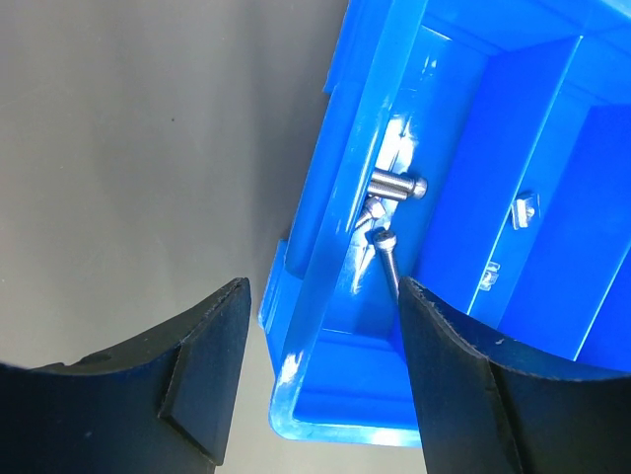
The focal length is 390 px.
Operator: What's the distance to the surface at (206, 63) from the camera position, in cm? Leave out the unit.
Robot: 18.0
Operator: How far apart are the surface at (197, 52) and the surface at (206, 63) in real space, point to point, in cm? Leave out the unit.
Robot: 0.6
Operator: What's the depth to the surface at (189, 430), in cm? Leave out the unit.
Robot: 8.4
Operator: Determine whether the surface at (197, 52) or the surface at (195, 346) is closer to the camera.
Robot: surface at (195, 346)
